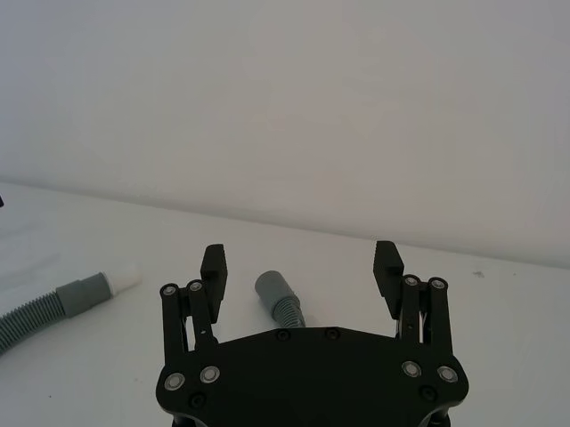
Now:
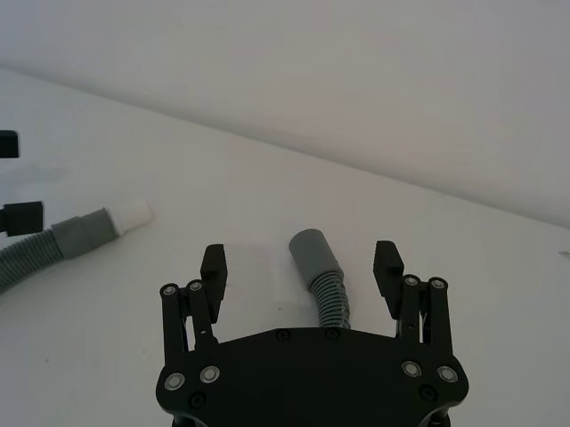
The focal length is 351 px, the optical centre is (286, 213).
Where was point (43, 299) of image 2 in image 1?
[46, 349]
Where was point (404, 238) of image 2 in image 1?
[348, 278]
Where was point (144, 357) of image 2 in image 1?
[136, 385]
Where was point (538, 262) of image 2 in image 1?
[455, 285]
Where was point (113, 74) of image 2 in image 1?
[104, 178]
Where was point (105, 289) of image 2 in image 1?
[101, 337]
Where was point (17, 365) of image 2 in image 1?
[23, 403]
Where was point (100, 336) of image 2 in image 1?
[97, 373]
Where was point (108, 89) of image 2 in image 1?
[98, 190]
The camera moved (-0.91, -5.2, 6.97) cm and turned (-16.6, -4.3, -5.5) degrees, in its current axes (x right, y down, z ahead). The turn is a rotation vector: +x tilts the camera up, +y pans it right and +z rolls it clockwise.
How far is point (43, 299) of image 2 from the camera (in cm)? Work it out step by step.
Match in image 1: (46, 349)
Lens distortion: small
Corrected for the turn = (46, 349) rotated by (16.6, 4.3, 5.5) degrees = (89, 218)
Parallax in y = 218 − 299 = -81 px
Pixels from centre = 218 − 213 = 5 px
Depth = (focal length × move down − pixels from centre × move ahead) ÷ parallax = (351 × (-5.2) − 5 × 6.97) ÷ (-81) = (-1825.2 − 34.85) ÷ (-81) = -1860.05 ÷ (-81) = 23.0 cm
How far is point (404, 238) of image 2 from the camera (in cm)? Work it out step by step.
Match in image 1: (348, 278)
Lens distortion: small
Corrected for the turn = (348, 278) rotated by (16.6, 4.3, 5.5) degrees = (373, 183)
Parallax in y = 183 − 238 = -55 px
Pixels from centre = 183 − 213 = -30 px
Depth = (focal length × move down − pixels from centre × move ahead) ÷ parallax = (351 × (-5.2) − (-30) × 6.97) ÷ (-55) = (-1825.2 − (-209.1)) ÷ (-55) = -1616.1 ÷ (-55) = 29.4 cm
